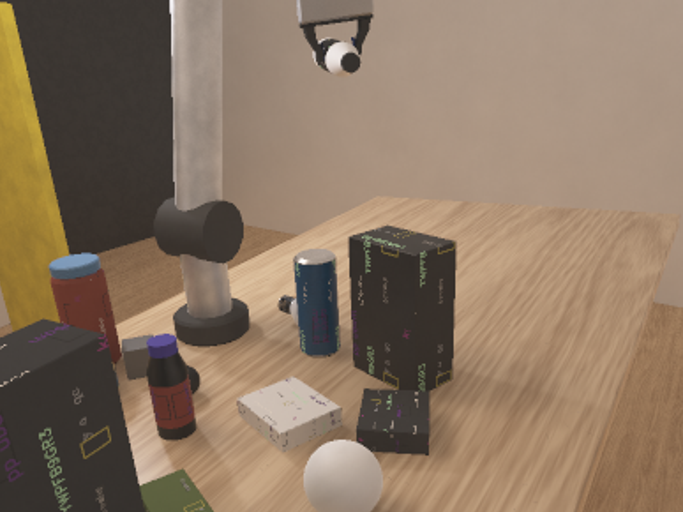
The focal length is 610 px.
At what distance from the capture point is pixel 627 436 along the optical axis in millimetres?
1839

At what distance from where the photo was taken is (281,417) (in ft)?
2.01

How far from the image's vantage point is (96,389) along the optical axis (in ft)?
1.14

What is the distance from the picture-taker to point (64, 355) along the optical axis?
0.33 metres

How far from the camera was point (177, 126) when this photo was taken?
2.601 feet

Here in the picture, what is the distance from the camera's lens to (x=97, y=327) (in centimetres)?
75.7

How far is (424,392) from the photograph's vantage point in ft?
2.12
